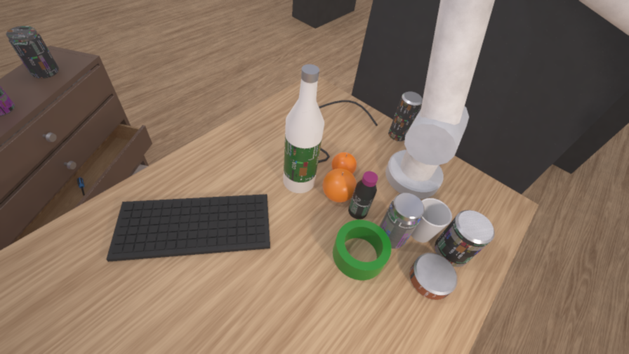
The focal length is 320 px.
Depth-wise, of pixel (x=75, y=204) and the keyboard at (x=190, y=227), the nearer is the keyboard at (x=190, y=227).
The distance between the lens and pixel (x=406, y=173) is 0.77m.
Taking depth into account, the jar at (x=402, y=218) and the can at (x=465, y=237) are 0.12m apart.
